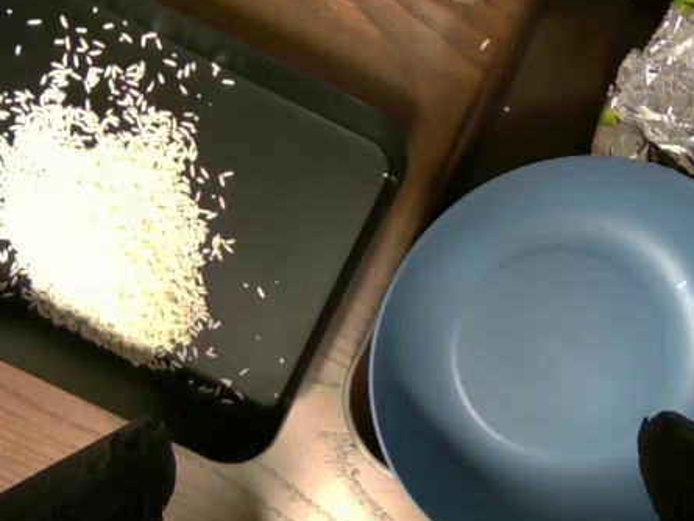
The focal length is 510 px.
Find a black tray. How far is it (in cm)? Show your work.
Position in the image: (311, 147)
Edge pixels: (18, 367), (183, 16)
Apparent size = sqrt((183 - 18)^2 + (367 - 16)^2) = 388 px
True size ≈ 20.8 cm
Distance from the camera = focal length * true size / apparent size = 510 * 20.8 / 388 = 27.3 cm
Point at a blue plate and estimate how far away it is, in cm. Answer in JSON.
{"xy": [591, 308], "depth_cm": 27.7}
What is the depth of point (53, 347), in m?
0.28
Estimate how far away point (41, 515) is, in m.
0.06
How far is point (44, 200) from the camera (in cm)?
27.3
